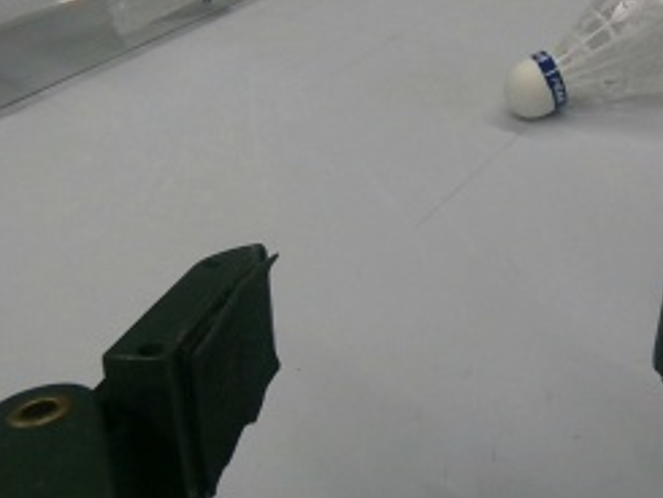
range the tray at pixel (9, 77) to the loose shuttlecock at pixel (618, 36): 314 millimeters.
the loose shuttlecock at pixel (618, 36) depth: 225 millimeters.
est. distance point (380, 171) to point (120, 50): 224 millimeters.
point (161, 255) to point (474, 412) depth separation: 79 millimeters.
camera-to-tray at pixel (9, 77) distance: 350 millimeters.
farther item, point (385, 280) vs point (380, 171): Point (380, 171).
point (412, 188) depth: 234 millimeters.
